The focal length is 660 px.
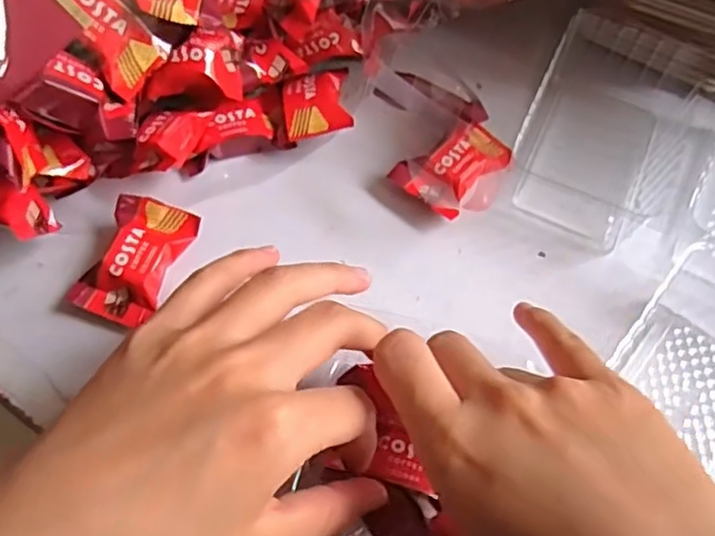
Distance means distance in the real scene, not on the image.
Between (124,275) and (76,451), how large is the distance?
11.9 centimetres

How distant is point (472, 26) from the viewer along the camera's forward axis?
0.362 metres

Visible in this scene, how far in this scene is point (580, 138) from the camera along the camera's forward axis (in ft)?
1.138

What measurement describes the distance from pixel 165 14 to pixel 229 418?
0.163m

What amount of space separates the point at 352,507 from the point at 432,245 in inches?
5.61

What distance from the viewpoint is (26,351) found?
284 millimetres

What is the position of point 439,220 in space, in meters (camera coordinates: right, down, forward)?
(0.041, -0.023, 0.326)

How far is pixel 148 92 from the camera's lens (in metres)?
0.304

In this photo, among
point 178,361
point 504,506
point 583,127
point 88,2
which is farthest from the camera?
point 583,127

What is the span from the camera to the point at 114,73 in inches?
10.37

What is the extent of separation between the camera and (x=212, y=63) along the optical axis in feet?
0.993

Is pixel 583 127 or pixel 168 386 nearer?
pixel 168 386

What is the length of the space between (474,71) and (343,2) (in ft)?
0.305

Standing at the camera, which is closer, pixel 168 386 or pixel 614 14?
pixel 168 386

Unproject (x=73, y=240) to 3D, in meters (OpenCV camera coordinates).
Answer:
(-0.135, -0.013, 0.312)

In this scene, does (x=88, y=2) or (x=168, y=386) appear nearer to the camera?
(x=168, y=386)

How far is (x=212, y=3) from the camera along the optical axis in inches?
10.79

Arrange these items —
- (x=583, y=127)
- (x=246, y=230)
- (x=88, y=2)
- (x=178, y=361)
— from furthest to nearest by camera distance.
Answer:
(x=583, y=127), (x=246, y=230), (x=88, y=2), (x=178, y=361)

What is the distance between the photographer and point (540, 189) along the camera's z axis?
0.337 metres

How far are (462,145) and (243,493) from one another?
0.205m

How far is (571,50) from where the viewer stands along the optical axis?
1.157ft

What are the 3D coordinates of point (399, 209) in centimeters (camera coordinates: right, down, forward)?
(2.1, -2.9, 32.8)

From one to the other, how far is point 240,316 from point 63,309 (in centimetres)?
12.5
